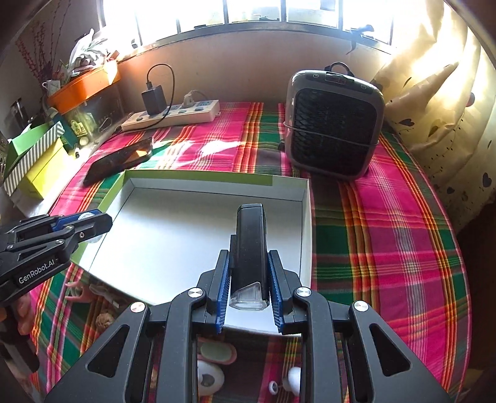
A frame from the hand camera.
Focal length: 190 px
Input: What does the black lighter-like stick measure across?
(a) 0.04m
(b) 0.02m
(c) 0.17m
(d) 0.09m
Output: (b) 0.02m
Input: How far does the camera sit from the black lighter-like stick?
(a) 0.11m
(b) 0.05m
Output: (a) 0.11m
